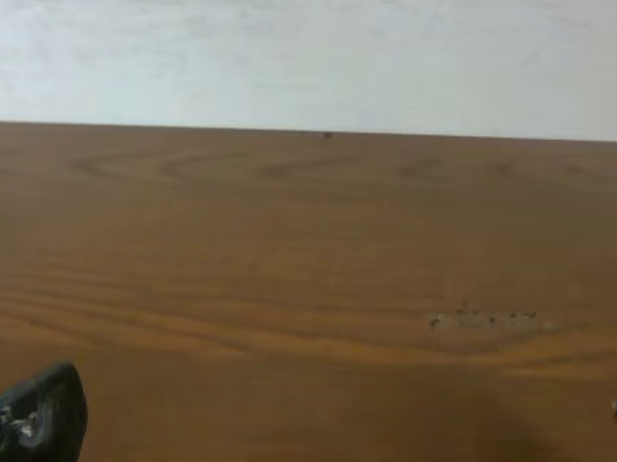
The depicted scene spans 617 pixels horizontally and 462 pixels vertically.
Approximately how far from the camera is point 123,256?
0.43 meters

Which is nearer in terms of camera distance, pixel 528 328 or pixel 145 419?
pixel 145 419

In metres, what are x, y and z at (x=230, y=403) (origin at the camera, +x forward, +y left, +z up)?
(0.305, 0.043, -0.096)

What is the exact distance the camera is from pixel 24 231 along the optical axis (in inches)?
18.28

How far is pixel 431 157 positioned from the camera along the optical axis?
1.828ft

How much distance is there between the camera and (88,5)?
1.929 ft

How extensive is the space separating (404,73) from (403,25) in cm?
5.0

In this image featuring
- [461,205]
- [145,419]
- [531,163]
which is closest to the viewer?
[145,419]

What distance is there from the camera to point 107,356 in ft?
1.11

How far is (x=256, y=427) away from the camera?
290mm

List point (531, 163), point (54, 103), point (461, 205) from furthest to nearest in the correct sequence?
point (54, 103), point (531, 163), point (461, 205)

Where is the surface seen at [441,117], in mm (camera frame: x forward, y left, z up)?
(590, -149, 127)

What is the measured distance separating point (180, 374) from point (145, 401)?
0.02 m

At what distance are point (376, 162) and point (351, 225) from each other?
12.1cm

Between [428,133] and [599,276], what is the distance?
27.5 cm

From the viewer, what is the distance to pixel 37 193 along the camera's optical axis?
52.0 cm

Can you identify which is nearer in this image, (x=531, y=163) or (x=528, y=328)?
(x=528, y=328)

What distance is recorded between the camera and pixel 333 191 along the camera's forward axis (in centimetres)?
50.3

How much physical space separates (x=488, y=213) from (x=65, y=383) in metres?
0.42

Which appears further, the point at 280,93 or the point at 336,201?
the point at 280,93

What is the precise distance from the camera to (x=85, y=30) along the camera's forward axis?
60.2 centimetres

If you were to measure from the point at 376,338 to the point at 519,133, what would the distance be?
359mm

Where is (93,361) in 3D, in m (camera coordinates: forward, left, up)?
(0.338, 0.129, -0.079)
